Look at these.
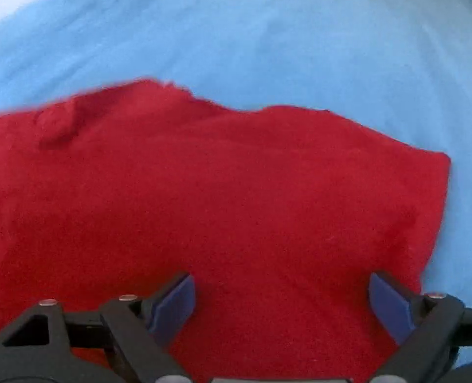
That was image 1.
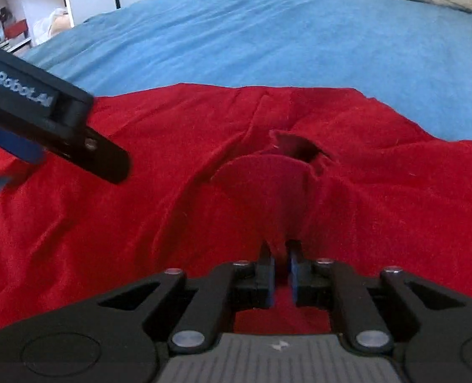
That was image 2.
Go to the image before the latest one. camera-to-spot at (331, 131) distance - 0.179 m
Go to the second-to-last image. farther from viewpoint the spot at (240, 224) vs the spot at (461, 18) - the spot at (461, 18)
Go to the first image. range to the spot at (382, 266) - 0.124 m
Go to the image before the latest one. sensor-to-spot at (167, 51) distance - 0.348 m
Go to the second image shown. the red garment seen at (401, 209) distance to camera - 0.128 m
